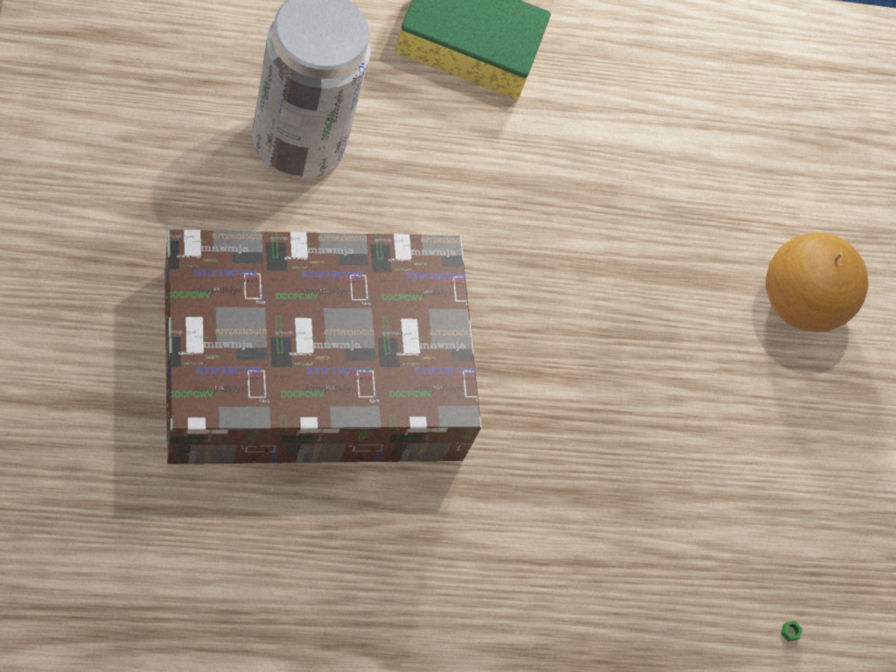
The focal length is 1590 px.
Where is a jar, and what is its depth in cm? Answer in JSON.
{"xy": [310, 86], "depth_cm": 113.6}
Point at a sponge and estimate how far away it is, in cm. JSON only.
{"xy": [476, 39], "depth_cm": 129.9}
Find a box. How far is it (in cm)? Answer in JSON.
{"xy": [318, 348], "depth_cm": 111.7}
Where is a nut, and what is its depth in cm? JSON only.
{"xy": [796, 628], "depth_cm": 116.0}
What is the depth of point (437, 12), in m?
1.304
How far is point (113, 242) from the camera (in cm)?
119.4
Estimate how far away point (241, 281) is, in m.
1.128
